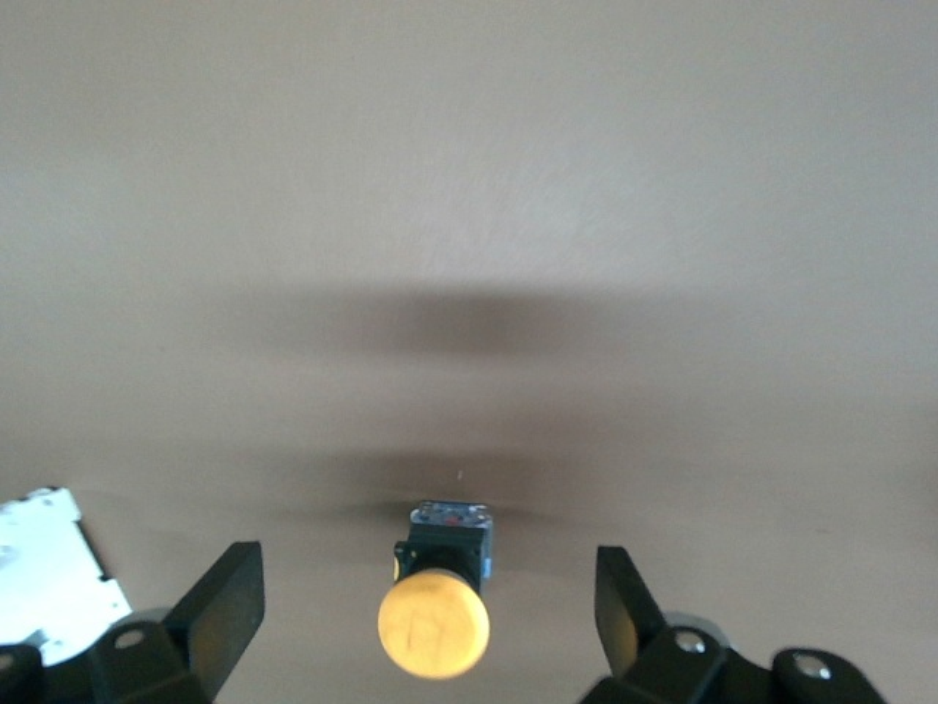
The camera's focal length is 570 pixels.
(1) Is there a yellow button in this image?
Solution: yep
